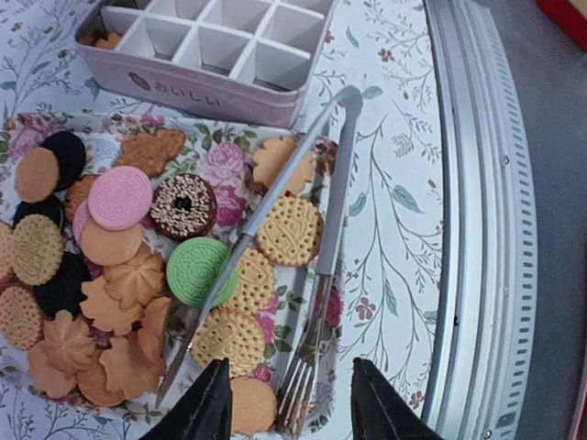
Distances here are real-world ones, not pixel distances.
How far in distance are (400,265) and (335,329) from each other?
0.243ft

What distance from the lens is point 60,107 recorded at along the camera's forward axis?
20.6 centimetres

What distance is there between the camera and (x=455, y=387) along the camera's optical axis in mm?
214

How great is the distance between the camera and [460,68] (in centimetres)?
29.1

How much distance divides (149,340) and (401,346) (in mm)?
177

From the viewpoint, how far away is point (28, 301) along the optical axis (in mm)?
159

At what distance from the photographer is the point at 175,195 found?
0.19 metres

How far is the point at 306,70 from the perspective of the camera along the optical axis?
0.20m

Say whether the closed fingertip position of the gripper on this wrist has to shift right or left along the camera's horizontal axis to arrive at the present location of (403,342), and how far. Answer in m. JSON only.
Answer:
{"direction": "right", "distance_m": 0.085}

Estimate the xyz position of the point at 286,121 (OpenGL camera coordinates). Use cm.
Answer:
(-0.3, 6.5, -20.8)

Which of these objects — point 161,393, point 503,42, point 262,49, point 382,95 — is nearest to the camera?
point 161,393

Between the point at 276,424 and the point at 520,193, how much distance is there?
313 millimetres

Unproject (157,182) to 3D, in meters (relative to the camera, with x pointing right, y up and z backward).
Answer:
(-0.094, 0.023, -0.206)

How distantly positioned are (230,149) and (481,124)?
0.836 feet

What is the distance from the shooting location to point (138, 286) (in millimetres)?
170

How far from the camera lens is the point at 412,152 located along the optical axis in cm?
25.2

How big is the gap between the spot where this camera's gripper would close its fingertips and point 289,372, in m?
0.11

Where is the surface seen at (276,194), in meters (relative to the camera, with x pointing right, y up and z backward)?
(-0.009, 0.013, -0.191)

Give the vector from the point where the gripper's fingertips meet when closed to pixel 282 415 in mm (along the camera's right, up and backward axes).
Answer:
(-6, -78, -81)

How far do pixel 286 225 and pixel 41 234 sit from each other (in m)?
0.17

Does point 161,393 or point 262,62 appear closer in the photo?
point 161,393

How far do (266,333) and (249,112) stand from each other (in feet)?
0.48

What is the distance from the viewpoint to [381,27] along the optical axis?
0.28 metres

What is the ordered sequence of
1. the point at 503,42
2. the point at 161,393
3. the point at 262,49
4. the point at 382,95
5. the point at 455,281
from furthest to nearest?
the point at 503,42 > the point at 382,95 > the point at 455,281 > the point at 262,49 > the point at 161,393

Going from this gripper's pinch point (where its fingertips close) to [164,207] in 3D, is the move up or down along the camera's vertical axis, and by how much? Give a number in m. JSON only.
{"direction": "up", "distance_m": 0.057}

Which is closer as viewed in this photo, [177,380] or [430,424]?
[177,380]

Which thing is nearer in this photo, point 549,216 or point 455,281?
point 455,281
